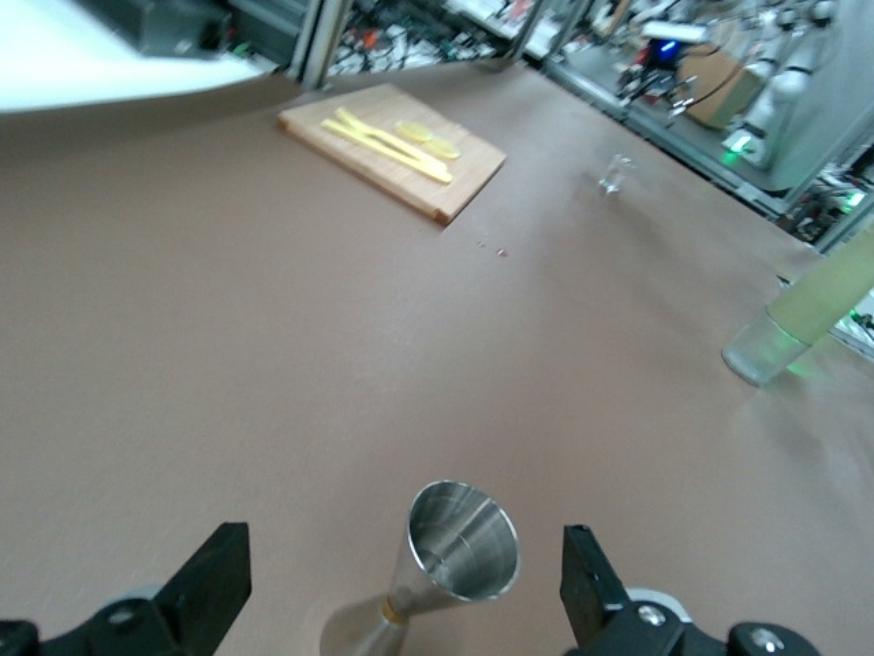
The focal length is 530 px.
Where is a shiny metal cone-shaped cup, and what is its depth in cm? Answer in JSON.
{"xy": [459, 550], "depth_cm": 23.7}
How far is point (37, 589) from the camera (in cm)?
22.7
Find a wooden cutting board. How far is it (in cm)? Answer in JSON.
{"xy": [380, 105], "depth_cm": 79.0}
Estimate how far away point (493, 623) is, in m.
0.307
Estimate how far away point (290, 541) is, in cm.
29.0
